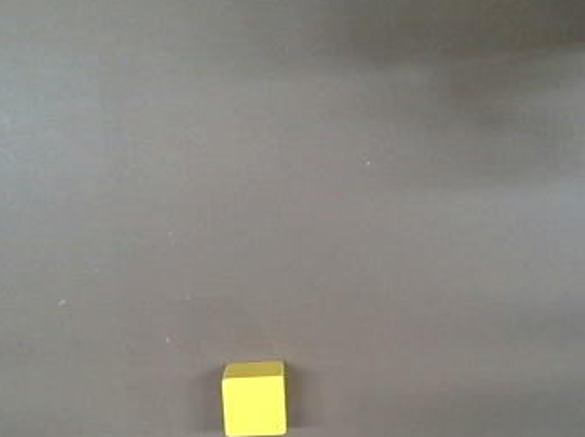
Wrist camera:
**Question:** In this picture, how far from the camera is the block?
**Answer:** 51.5 centimeters

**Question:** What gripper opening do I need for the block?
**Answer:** 5.3 centimeters

